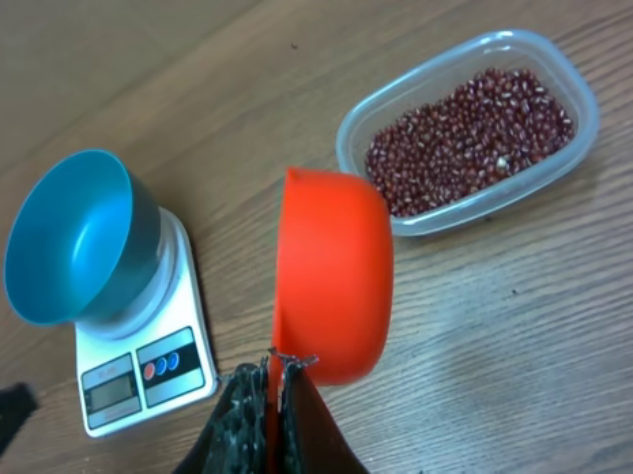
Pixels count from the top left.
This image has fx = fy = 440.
- Is the breadth of the blue bowl smaller than 7cm?
- no
